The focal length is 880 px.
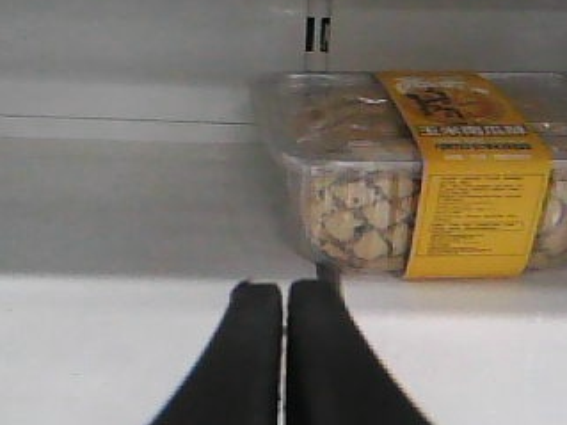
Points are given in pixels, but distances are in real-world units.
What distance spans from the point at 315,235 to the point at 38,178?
0.240 metres

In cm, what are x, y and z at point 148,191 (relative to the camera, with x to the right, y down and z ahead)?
(-9.8, -1.5, 64.3)

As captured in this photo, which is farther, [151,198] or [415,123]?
[151,198]

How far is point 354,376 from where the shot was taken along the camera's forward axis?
0.093 meters

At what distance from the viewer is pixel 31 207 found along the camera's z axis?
620 millimetres

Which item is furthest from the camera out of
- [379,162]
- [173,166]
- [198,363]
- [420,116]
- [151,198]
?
[173,166]

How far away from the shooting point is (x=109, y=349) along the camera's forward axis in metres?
0.484

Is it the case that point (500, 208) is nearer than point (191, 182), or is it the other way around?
point (500, 208)

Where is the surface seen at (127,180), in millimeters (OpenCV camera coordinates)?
(-116, -24, 659)

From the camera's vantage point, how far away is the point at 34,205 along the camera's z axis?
620 millimetres

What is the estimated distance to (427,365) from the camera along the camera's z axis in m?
0.481

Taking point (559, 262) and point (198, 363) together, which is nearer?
point (198, 363)

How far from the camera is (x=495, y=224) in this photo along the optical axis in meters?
0.515

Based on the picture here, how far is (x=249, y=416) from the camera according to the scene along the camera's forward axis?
0.085 meters

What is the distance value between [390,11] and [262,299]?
0.582 m

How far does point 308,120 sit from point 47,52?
0.248m

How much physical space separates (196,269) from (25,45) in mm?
253

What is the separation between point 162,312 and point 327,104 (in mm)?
171

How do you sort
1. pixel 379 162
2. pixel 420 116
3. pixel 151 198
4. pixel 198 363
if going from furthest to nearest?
pixel 151 198
pixel 420 116
pixel 379 162
pixel 198 363

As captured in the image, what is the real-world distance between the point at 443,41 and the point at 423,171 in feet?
0.722

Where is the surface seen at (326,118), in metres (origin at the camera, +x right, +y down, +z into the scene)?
(0.027, -0.059, 0.551)

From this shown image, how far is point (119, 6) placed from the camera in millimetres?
662

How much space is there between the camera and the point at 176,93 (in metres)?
0.697
